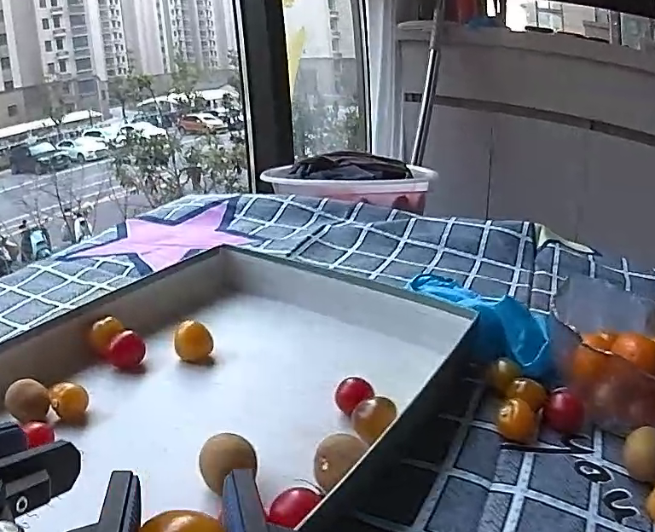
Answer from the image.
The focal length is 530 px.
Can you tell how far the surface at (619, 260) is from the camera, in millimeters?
Maybe 486 millimeters.
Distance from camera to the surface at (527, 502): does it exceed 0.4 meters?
Nope
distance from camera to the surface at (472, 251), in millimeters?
I'd say 498 millimeters.
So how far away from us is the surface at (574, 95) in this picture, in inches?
Maybe 50 inches.
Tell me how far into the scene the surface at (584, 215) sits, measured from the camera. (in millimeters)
About 1369 millimeters from the camera.
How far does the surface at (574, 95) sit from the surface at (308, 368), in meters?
Roughly 1.32 meters in a straight line.
